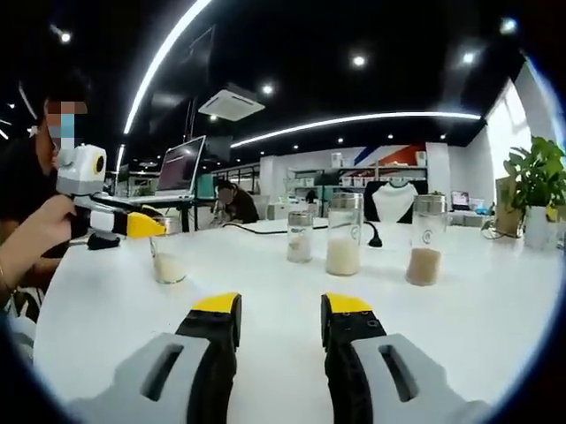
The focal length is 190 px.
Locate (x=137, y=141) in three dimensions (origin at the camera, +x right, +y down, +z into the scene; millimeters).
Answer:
(-4188, -2063, 3986)

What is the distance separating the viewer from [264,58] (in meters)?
1.998

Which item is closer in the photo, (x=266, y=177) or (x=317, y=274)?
(x=317, y=274)

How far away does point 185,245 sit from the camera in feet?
1.356

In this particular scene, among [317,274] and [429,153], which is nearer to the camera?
[317,274]

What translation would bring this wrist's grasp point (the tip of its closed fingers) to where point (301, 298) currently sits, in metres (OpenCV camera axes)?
(0.012, 0.044, 0.071)

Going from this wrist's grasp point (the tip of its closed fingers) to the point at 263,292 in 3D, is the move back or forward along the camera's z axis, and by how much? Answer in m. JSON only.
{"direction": "forward", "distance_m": 0.083}

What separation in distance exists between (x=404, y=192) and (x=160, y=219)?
116.2 cm

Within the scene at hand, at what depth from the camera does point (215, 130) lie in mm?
4362

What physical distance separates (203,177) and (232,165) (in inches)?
164.39

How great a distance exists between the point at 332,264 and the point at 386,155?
5.338 m

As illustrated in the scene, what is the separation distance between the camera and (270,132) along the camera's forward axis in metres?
4.536

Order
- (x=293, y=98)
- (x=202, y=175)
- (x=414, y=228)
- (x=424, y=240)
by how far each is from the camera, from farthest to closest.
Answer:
(x=293, y=98) > (x=202, y=175) > (x=414, y=228) > (x=424, y=240)

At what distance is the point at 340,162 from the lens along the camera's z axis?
5.031 m

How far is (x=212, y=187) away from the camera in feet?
6.010

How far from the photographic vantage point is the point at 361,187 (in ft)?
15.460

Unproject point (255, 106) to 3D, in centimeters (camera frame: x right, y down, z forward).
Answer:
(-44.8, -186.8, 290.1)

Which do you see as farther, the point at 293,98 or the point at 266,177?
the point at 266,177

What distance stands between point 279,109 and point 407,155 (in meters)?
3.544

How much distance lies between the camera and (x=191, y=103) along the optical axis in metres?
0.706

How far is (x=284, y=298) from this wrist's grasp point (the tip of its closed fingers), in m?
0.083

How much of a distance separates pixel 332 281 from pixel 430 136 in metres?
5.456

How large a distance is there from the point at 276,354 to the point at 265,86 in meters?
3.489

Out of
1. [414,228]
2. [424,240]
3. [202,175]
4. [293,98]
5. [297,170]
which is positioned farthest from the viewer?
[297,170]

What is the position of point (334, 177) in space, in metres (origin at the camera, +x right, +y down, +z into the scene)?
(1.153, -0.726, 3.813)

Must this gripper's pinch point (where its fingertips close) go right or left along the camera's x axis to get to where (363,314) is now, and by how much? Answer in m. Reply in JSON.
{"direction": "right", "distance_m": 0.029}

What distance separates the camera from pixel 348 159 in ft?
17.016
